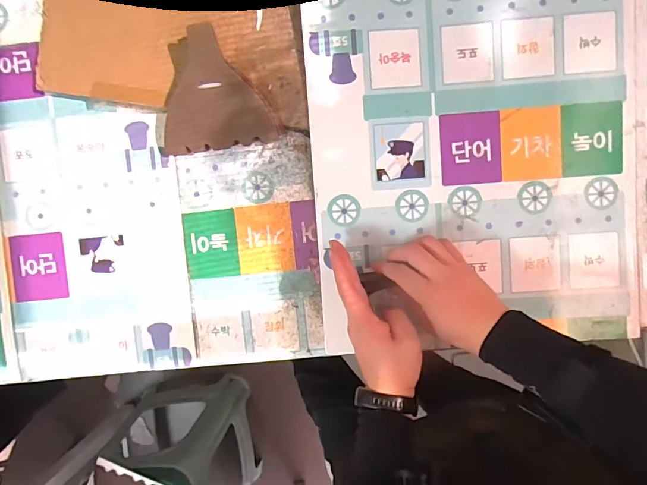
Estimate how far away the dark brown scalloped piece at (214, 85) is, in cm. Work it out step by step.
Edges: (208, 22), (208, 150)
True size ≈ 15.0 cm
Size in the image = 150 − 22 = 128 px
Focal length ≈ 390 px
Depth = focal length × true size / size in the image = 390 × 15.0 / 128 = 45.7 cm
